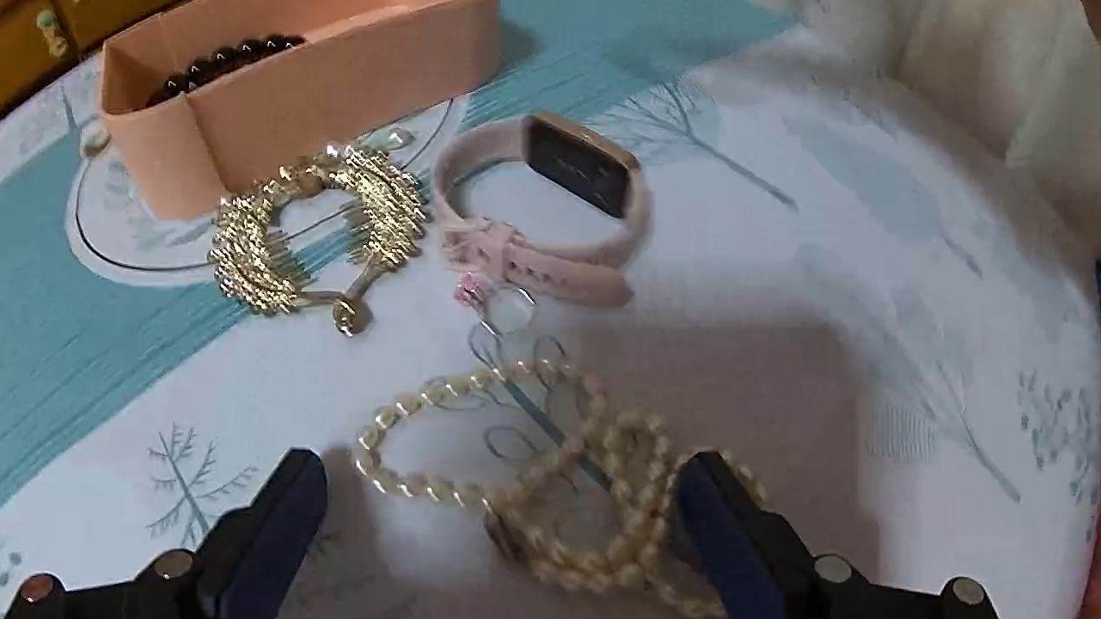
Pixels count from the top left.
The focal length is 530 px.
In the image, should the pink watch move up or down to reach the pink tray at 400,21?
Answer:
Up
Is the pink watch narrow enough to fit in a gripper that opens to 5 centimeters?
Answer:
No
